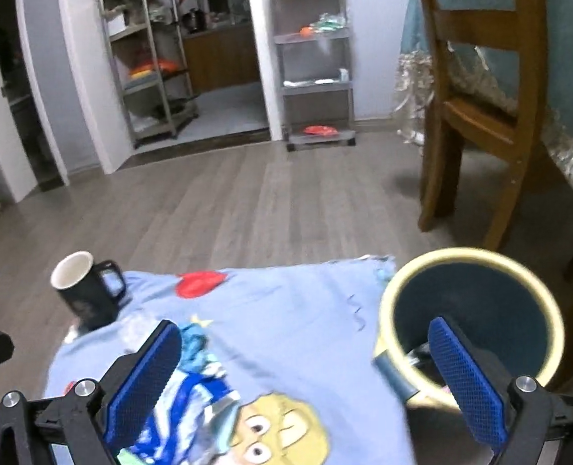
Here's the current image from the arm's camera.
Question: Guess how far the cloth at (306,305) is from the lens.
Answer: ~42.5 cm

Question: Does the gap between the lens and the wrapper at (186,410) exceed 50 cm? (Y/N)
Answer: N

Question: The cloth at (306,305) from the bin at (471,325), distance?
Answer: ~31.0 cm

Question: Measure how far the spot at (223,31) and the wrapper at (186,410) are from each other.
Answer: ~342.0 cm

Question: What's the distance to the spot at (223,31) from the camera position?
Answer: ~272.1 cm

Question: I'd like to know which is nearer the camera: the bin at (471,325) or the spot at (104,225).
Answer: the bin at (471,325)

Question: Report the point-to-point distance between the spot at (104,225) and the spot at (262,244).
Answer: ~80.0 cm

